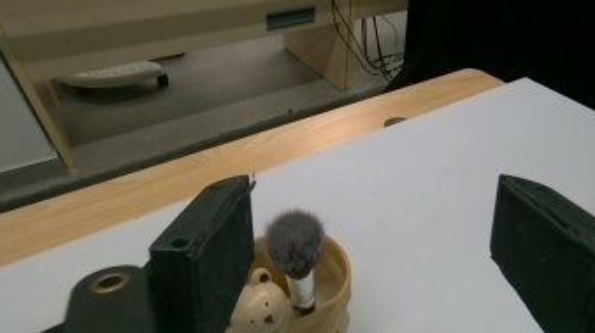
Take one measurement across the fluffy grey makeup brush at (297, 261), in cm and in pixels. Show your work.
Actual span ≈ 1.8 cm
Edges: (271, 261), (316, 261)
Span in pixels = 316 - 271 = 45 px
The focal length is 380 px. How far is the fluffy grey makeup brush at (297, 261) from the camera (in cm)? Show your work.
Distance = focal length × actual span / span in pixels = 380 × 1.8 / 45 = 15.2 cm
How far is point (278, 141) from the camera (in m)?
0.490
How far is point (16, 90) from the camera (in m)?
1.083
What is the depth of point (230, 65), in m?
1.958
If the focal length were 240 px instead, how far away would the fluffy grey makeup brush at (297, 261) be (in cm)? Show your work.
Distance = focal length × actual span / span in pixels = 240 × 1.8 / 45 = 9.6 cm
